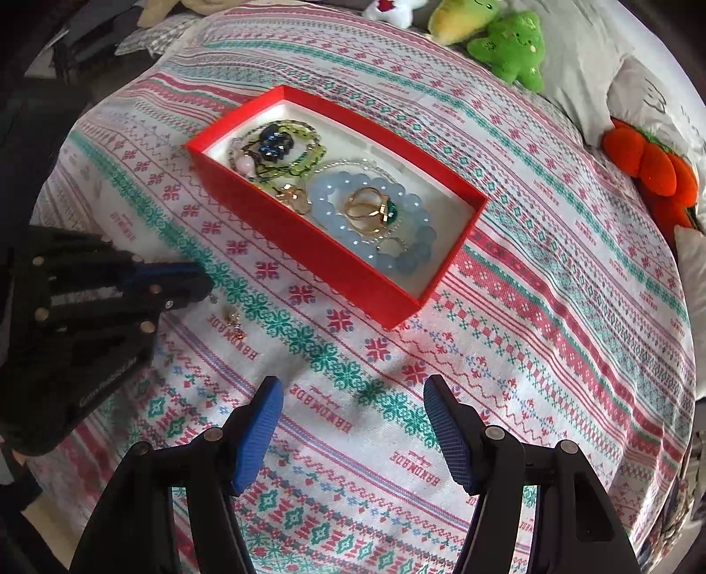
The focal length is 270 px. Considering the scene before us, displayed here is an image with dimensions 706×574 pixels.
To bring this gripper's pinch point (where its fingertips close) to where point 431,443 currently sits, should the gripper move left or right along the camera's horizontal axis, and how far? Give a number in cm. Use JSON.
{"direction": "right", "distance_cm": 4.7}

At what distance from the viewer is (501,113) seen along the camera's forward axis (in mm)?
234

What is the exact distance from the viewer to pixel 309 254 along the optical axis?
0.15m

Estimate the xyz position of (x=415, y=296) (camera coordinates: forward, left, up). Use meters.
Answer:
(0.134, -0.031, 0.007)

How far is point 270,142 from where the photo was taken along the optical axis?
0.472 ft

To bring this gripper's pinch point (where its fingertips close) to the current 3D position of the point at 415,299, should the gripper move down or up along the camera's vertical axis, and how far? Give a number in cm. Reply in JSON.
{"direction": "up", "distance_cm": 4.2}

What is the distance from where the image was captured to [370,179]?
0.500 ft

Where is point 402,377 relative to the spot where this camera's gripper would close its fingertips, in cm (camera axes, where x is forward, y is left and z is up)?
(2.8, -2.8, -0.3)

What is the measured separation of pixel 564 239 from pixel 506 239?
0.338 feet

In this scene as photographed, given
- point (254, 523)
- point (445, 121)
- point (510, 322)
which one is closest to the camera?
point (254, 523)

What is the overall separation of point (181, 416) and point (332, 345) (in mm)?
104

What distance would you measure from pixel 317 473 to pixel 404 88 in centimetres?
37.2

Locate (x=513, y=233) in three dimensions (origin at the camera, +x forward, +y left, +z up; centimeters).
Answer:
(20.0, -13.7, 6.6)

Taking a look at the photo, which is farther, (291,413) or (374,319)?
(374,319)

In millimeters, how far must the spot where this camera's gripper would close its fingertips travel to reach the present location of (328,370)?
30

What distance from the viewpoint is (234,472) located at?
0.06 metres

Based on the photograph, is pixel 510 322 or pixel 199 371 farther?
pixel 510 322

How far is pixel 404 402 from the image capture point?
153 mm

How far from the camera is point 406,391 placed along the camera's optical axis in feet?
0.50

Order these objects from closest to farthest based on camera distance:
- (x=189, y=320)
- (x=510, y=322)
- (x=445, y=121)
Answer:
(x=189, y=320) → (x=510, y=322) → (x=445, y=121)

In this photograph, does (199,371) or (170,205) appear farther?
(170,205)

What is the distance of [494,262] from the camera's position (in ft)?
0.64

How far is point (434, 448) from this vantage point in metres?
0.15

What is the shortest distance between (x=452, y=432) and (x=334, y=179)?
0.482 ft

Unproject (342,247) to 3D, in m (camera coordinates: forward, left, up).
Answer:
(0.122, 0.006, 0.028)

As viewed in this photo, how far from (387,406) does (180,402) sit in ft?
0.41

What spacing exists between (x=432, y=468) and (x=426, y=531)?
0.167ft
